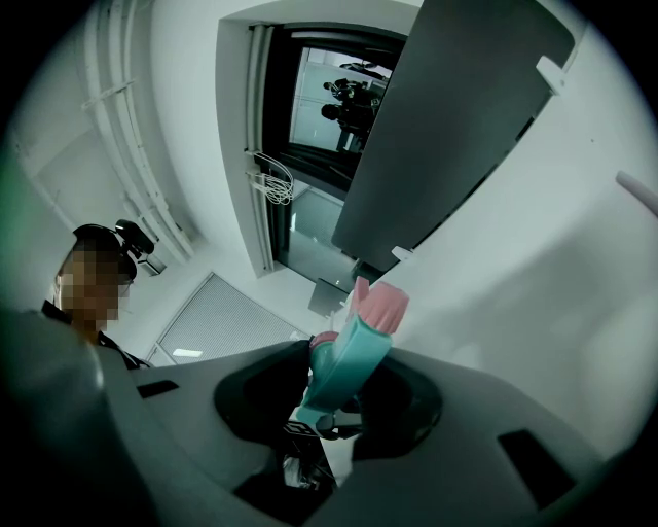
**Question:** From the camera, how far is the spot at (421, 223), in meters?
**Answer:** Approximately 0.352 m.

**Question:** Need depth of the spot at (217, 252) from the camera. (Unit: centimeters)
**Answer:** Estimated at 184.1 cm.

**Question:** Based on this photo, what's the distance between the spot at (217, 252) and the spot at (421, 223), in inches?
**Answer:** They're about 91.4 in apart.

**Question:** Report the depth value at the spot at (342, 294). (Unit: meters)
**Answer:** The camera is 0.905 m from the spot at (342, 294).

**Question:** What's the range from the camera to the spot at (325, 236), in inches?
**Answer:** 84.5 in, roughly.

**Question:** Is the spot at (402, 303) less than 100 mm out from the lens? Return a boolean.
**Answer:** True

